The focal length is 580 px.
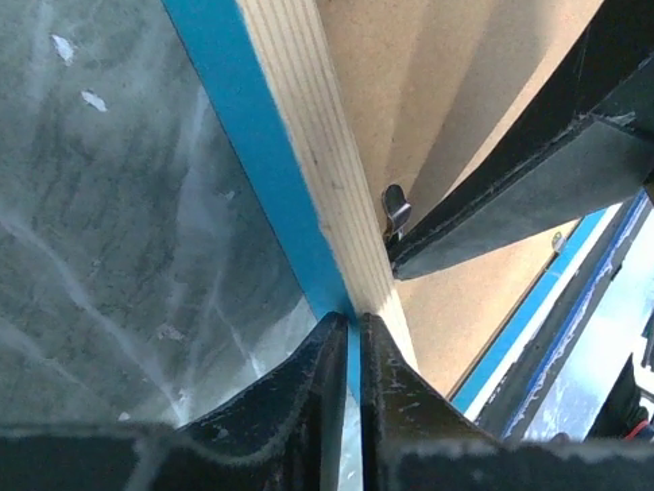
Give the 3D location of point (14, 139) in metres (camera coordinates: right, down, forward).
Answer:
(-0.046, -0.015, 0.089)

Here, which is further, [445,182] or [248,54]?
[445,182]

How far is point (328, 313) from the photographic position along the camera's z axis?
5.53 inches

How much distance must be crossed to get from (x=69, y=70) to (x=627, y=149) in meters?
0.118

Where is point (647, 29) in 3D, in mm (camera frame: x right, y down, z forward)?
(62, -42, 107)

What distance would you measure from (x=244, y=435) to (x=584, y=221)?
0.272 metres

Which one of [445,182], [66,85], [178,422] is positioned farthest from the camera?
[445,182]

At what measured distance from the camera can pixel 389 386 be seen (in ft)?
0.307

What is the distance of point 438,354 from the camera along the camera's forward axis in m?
0.224

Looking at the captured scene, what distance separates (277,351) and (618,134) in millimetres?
101

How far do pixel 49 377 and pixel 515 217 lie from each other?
4.42 inches

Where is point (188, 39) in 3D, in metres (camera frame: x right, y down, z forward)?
(-0.023, -0.034, 0.100)

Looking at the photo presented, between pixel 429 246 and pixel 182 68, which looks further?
pixel 429 246

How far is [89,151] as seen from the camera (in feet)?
0.322

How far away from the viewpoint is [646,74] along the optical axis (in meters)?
0.112

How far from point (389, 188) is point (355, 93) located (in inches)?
1.23

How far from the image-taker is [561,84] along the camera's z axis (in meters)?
0.123

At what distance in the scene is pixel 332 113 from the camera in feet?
0.354

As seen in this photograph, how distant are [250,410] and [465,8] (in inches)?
4.34

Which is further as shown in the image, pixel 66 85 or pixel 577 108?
pixel 577 108

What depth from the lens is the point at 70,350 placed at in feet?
0.363

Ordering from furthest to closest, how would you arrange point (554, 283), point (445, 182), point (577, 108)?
1. point (554, 283)
2. point (445, 182)
3. point (577, 108)

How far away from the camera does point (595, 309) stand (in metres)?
0.451
